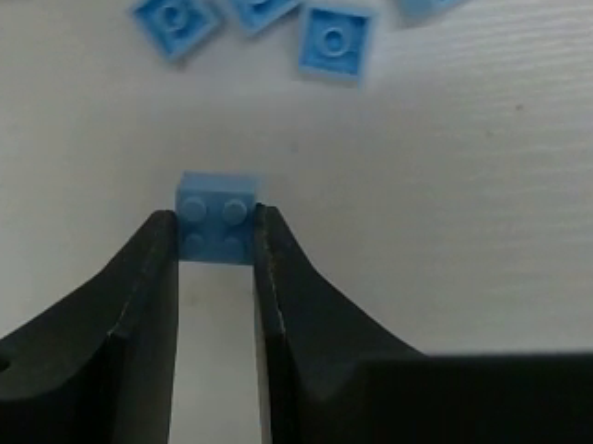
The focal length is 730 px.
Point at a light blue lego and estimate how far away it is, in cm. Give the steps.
Pixel: (212, 203)
Edges: (211, 262), (218, 174)
Span in pixels = sqrt((218 - 211)^2 + (262 - 174)^2) = 88 px
Real span ≈ 1.8 cm
Distance from the camera = focal length * real span / span in pixels = 730 * 1.8 / 88 = 14.9 cm
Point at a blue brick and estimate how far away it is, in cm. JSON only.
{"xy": [175, 15], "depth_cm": 16.9}
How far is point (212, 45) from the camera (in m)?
0.18
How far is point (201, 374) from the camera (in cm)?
19.6
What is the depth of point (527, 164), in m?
0.17
